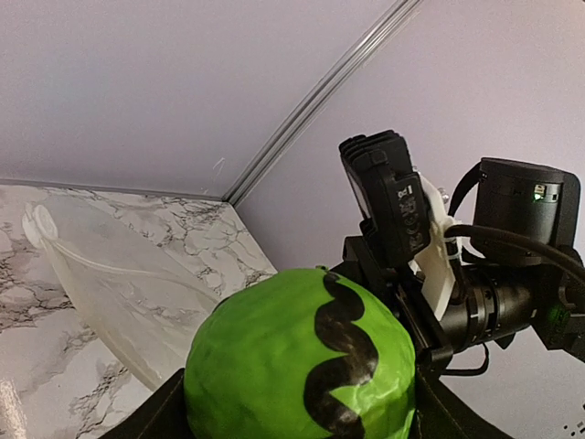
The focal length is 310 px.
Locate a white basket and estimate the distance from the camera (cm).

I don't see a white basket.

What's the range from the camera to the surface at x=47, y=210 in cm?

33.5 cm from the camera.

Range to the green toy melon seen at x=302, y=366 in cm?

Roughly 7.2 cm.

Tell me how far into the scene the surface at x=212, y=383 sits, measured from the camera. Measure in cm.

Around 7.3 cm.

